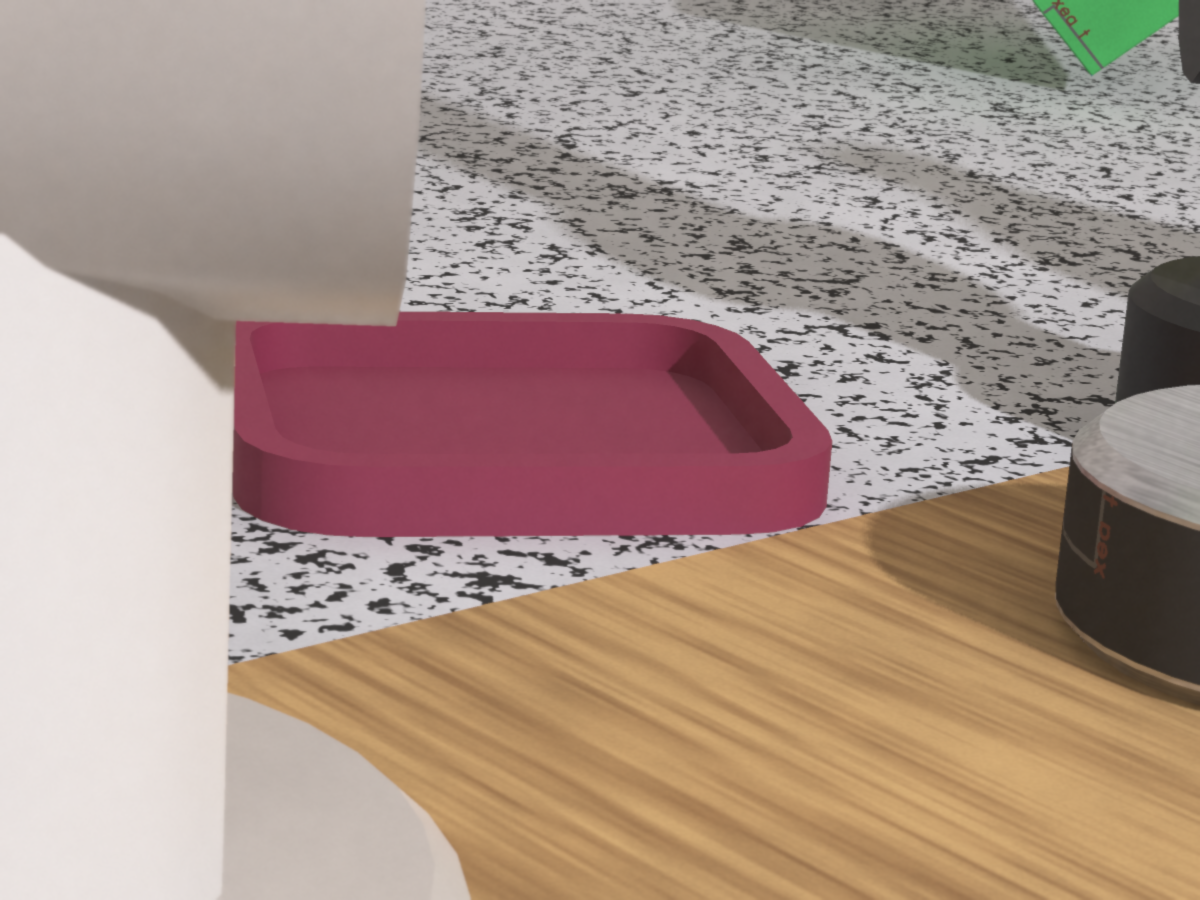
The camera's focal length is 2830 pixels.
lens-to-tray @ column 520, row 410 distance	0.576 m
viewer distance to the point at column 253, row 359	0.563 m
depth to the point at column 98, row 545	0.260 m
